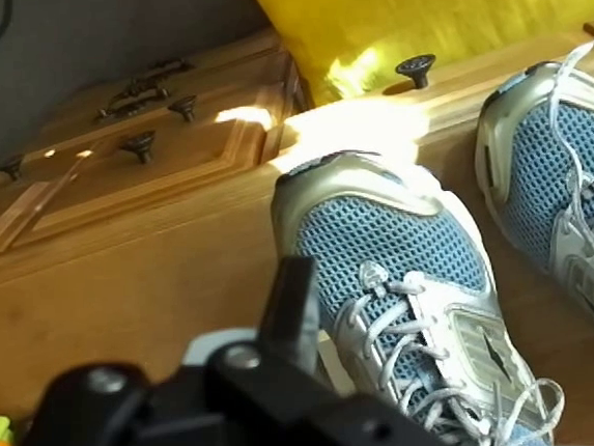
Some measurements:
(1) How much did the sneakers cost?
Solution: Can't tell from the photo.
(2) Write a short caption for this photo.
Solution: A robot gripper reaches toward a pair of sneakers beside wooden furniture in patches of sunlight.
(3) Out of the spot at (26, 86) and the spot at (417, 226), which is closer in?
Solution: The spot at (417, 226).
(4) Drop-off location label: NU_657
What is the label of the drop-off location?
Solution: NU_657
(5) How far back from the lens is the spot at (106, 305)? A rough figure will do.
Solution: 524mm.
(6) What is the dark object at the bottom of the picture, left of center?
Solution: It is part of the black gripper, blurry and close to the camera.
